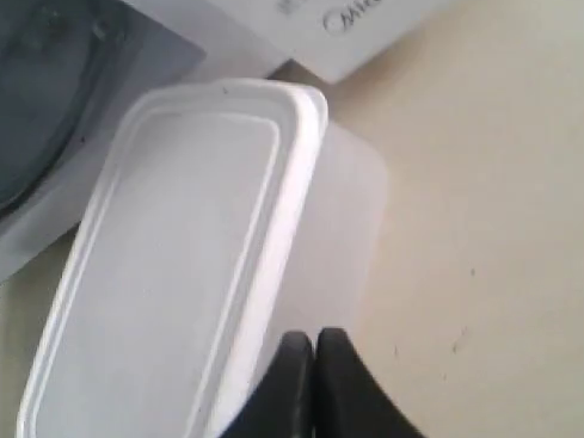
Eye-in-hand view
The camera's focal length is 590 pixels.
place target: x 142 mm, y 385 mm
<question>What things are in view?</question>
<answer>A pale lidded plastic container, a grey object with lettering, a dark rounded shape, a beige surface and a black gripper tip are in view.</answer>
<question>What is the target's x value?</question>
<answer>The target's x value is 142 mm.</answer>
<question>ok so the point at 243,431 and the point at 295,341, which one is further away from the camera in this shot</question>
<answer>the point at 295,341</answer>
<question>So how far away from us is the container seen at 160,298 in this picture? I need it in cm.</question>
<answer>about 22.6 cm</answer>
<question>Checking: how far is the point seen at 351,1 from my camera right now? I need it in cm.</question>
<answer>about 21.9 cm</answer>
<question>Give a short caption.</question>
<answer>Plastic container beside a grey appliance</answer>
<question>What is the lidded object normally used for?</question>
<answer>It is normally used for storing things such as food.</answer>
